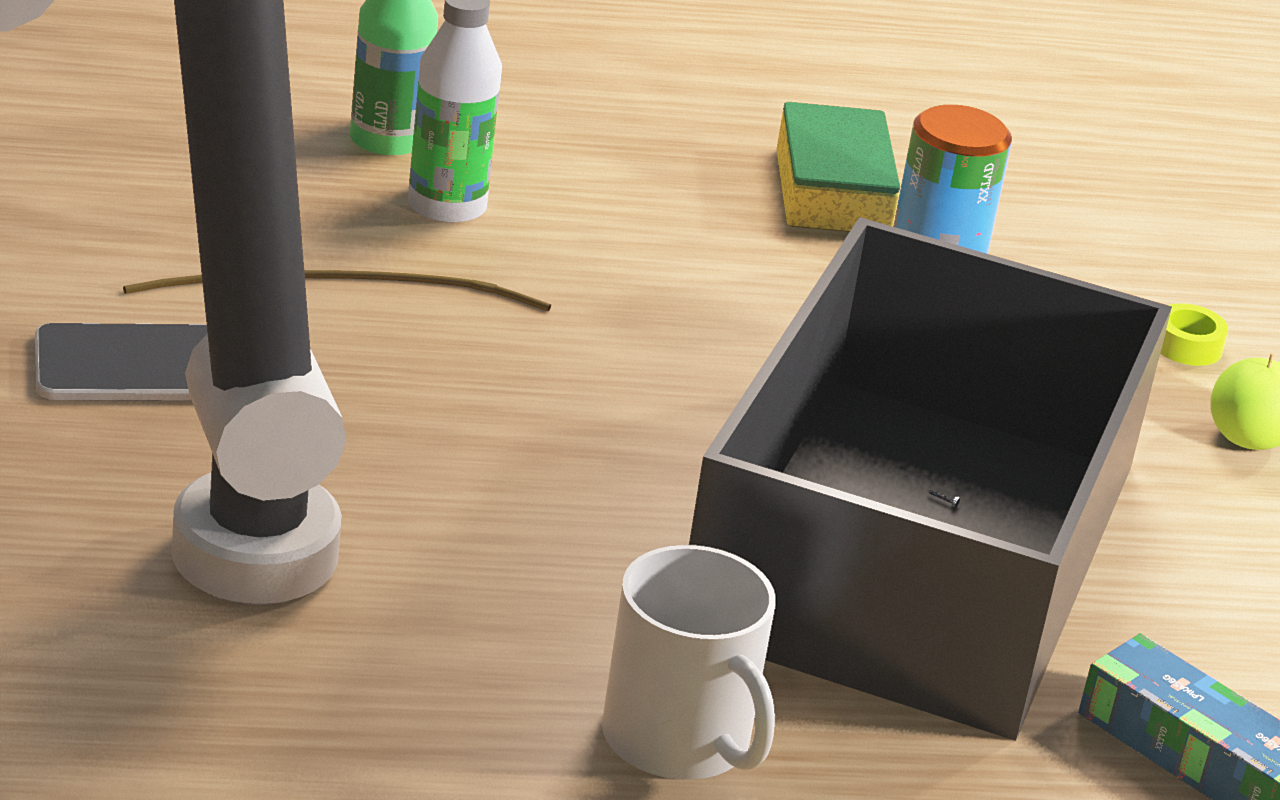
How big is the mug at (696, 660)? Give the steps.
Actual span ≈ 12.3 cm
Edges: (680, 778), (713, 548)
Span in pixels = sqrt((713 - 680)^2 + (778 - 548)^2) = 232 px
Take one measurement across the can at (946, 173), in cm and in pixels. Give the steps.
Actual span ≈ 6.5 cm
Edges: (905, 164), (1002, 185)
Span in pixels = sqrt((1002 - 905)^2 + (185 - 164)^2) = 99 px
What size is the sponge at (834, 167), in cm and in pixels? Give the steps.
Actual span ≈ 8.4 cm
Edges: (779, 163), (897, 173)
Span in pixels = sqrt((897 - 779)^2 + (173 - 163)^2) = 118 px
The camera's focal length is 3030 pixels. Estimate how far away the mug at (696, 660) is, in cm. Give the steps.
Distance = focal length * actual span / span in pixels = 3030 * 12.3 / 232 = 160.6 cm
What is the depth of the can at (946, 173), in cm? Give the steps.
Distance = focal length * actual span / span in pixels = 3030 * 6.5 / 99 = 198.9 cm
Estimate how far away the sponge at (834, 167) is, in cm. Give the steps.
Distance = focal length * actual span / span in pixels = 3030 * 8.4 / 118 = 215.7 cm
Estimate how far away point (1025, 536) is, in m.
1.820
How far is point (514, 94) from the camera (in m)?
2.220
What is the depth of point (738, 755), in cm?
157.5
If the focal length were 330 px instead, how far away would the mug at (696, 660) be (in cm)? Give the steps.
Distance = focal length * actual span / span in pixels = 330 * 12.3 / 232 = 17.5 cm
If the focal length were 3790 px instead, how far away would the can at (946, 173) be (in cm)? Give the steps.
Distance = focal length * actual span / span in pixels = 3790 * 6.5 / 99 = 248.8 cm
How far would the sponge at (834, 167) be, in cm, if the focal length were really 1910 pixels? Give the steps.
Distance = focal length * actual span / span in pixels = 1910 * 8.4 / 118 = 136.0 cm
